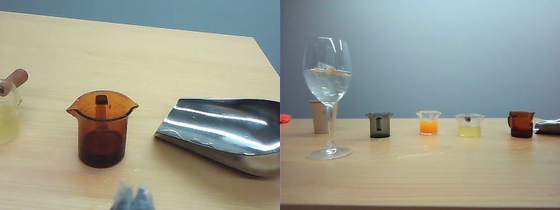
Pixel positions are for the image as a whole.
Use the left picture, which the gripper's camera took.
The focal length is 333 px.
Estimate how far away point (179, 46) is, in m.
0.685
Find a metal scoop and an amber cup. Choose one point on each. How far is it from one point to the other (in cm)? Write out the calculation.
Metal scoop: at (236, 131), depth ≈ 39.2 cm
Amber cup: at (102, 128), depth ≈ 32.4 cm
Difference in the image plane ≈ 14.5 cm
Depth difference = 39.2 - 32.4 = 6.8 cm
Straight-line distance = √(difference in the image plane² + depth difference²) = √(14.5² + 6.8²) = 16.0 cm
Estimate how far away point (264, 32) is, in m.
1.913
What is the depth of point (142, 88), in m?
0.510
